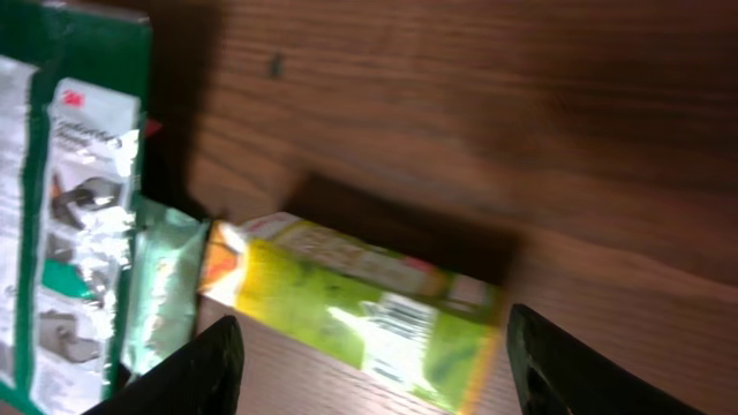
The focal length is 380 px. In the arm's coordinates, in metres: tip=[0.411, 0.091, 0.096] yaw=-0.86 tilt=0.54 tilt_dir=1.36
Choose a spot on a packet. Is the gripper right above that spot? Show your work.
Packet: pixel (388, 311)
Spot straight below the gripper: (416, 292)
Error right in the picture ~ -0.010 m
Error up in the picture ~ -0.007 m
Picture right, in the arm's axes = (cos(yaw), sin(yaw)) = (cos(-0.86), sin(-0.86)) = (0.652, -0.758)
Picture up, in the arm's axes = (-sin(yaw), cos(yaw)) = (0.758, 0.652)
Move = error right * picture right + error up * picture up = -0.010 * (0.652, -0.758) + (-0.007) * (0.758, 0.652) = (-0.012, 0.003) m
Goal = tip + move = (0.411, 0.091) + (-0.012, 0.003) = (0.399, 0.094) m
Distance to move = sqrt((-0.012)**2 + 0.003**2) = 0.012 m
Lined up (within 0.02 m)? 0.012 < 0.02, so yes
